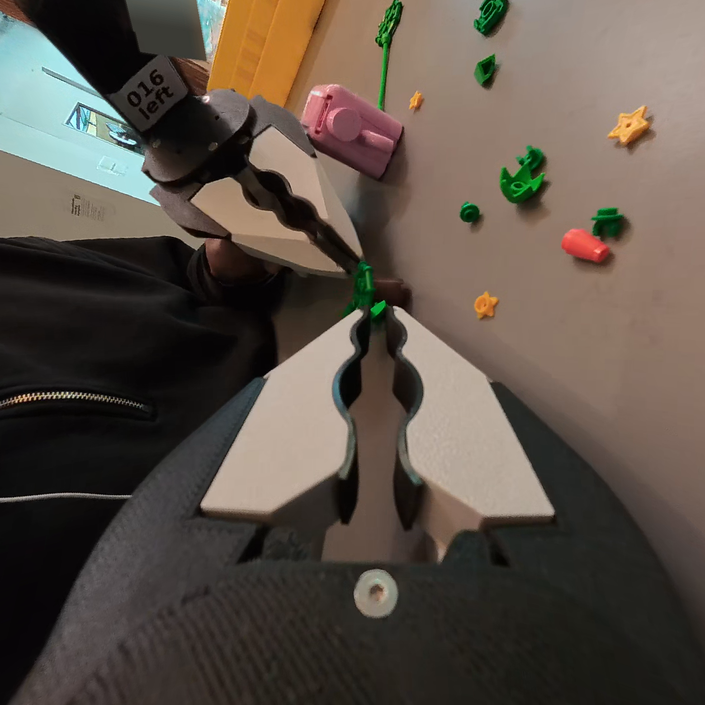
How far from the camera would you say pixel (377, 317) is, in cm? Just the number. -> 14.8
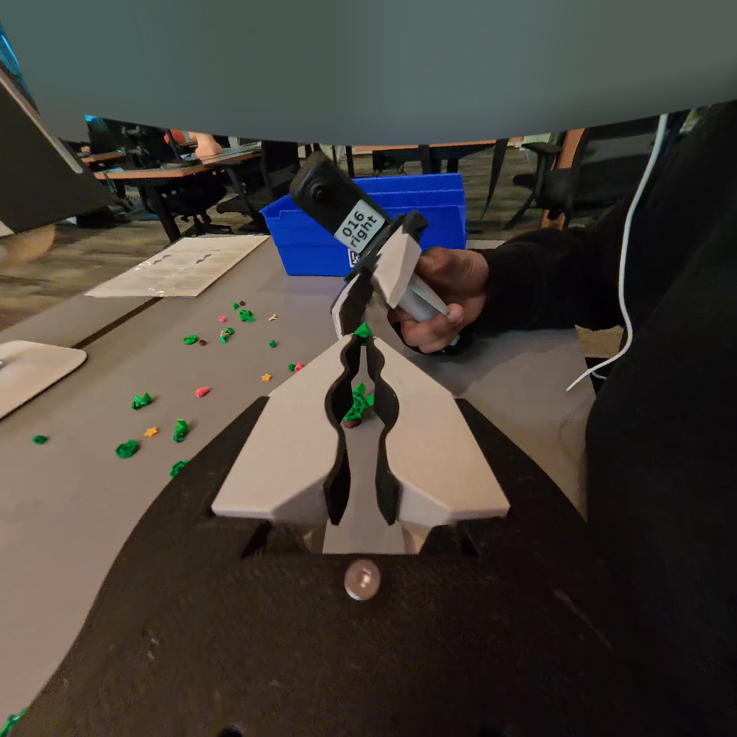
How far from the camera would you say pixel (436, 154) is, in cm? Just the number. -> 146.3
